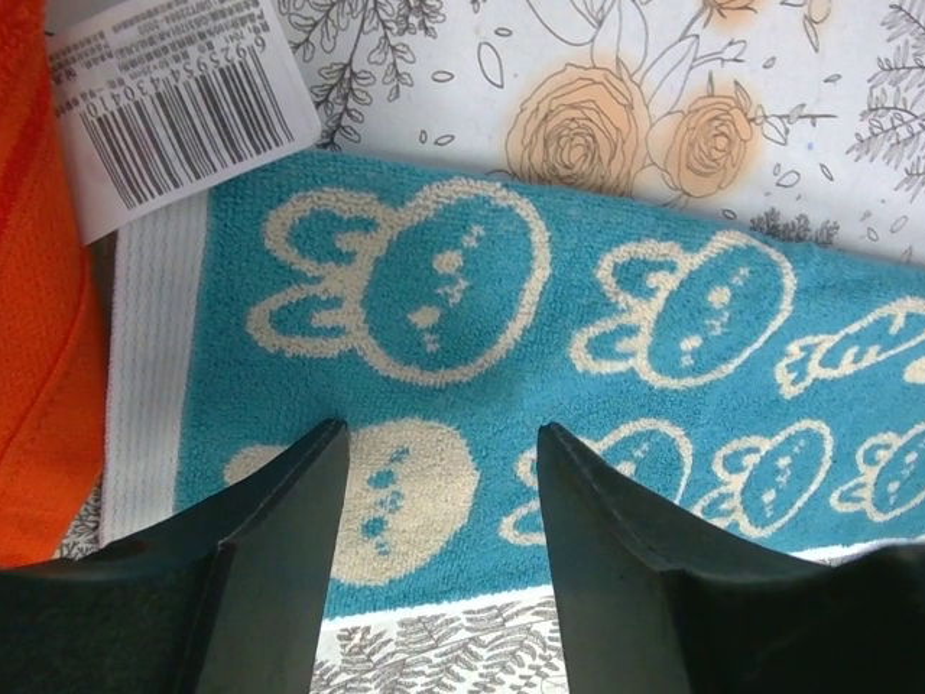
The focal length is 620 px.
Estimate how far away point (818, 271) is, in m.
0.181
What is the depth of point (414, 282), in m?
0.139
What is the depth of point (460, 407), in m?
0.157
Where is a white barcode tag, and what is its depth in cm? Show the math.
Position in the image: (177, 100)
Edges: (58, 123), (299, 76)
Apparent span = √((299 - 58)² + (123 - 76)²) = 246 px
Actual span ≈ 4.2 cm
Distance = focal length · actual span / apparent span = 620 · 4.2 / 246 = 10.6 cm
